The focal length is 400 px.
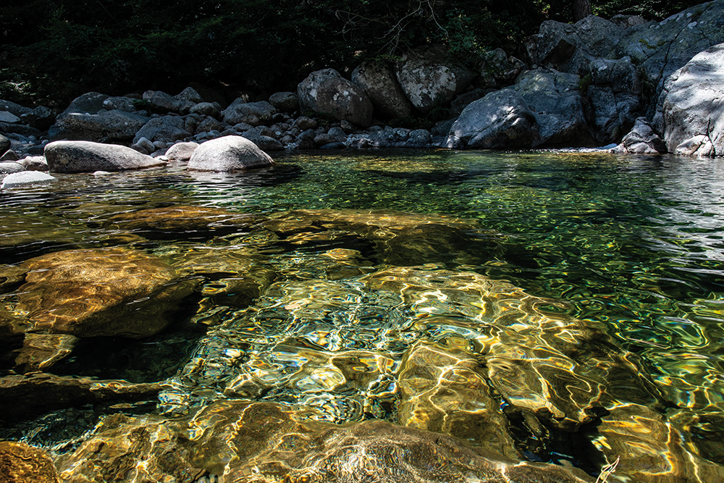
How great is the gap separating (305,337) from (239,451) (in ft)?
2.47

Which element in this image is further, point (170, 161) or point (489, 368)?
point (170, 161)

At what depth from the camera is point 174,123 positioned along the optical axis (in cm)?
1455

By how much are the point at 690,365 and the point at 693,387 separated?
148 millimetres

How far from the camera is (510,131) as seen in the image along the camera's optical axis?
1221 centimetres

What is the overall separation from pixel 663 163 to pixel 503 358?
8.59 meters

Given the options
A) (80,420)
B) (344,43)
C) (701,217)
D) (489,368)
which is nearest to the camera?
(80,420)

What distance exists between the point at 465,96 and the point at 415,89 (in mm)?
2107

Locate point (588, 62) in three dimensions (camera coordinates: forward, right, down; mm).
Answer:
(15234, 8649, -6814)

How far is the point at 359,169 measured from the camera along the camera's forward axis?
8.27 m

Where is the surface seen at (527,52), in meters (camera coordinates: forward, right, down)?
(17.12, 7.09, -8.09)

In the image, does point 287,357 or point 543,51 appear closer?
point 287,357

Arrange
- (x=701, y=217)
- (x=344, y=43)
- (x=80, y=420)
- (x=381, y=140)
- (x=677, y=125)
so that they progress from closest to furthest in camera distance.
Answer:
(x=80, y=420) → (x=701, y=217) → (x=677, y=125) → (x=381, y=140) → (x=344, y=43)

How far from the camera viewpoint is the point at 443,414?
4.91ft

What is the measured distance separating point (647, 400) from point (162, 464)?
1.74m

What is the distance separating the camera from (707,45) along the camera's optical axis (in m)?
12.3

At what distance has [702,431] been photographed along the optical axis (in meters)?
1.37

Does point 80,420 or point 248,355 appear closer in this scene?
point 80,420

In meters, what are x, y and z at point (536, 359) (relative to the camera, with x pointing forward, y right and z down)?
(1.79, 0.78, 0.53)

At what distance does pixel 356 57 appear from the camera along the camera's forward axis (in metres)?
17.8

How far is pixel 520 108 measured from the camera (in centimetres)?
1241

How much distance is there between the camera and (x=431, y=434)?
130cm

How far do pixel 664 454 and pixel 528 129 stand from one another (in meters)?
12.5
